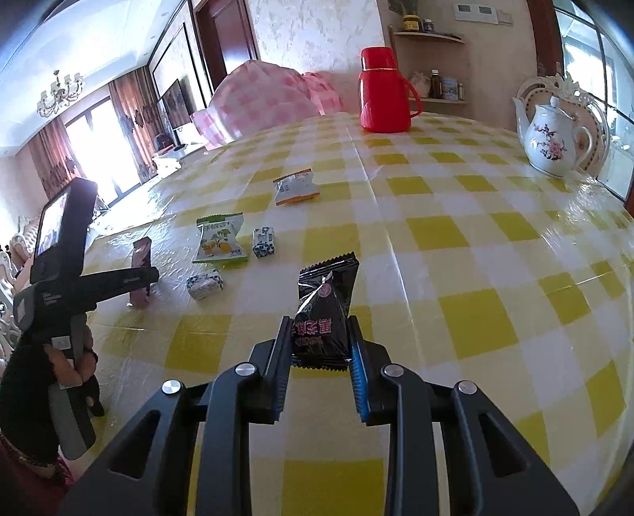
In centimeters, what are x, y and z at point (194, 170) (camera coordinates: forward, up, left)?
(57.6, 25.7, 34.1)

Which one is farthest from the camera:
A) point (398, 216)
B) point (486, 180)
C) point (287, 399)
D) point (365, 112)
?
point (365, 112)

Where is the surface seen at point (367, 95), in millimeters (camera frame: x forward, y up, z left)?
(489, 415, -122)

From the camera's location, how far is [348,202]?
11.73 inches

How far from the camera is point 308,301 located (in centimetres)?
12.0

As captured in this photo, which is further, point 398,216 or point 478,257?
point 398,216

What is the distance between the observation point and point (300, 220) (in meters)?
0.285

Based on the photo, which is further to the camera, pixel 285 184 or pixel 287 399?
pixel 285 184

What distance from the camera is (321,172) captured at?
0.385 m

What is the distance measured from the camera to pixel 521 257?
18.4 cm

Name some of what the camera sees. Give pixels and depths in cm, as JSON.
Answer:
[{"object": "orange-edged silver packet", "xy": [295, 190], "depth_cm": 31.2}, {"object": "red thermos jug", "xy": [382, 97], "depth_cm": 47.5}, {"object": "black snack packet", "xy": [323, 313], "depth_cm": 11.1}]

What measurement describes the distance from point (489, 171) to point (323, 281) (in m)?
0.391

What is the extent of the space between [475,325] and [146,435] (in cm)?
19.6

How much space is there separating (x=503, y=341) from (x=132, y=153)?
5.591 metres

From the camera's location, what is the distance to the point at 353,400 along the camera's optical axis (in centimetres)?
13.1

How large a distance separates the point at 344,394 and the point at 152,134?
18.157ft

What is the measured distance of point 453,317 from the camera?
15.9cm

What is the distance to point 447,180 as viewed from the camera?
0.311 metres
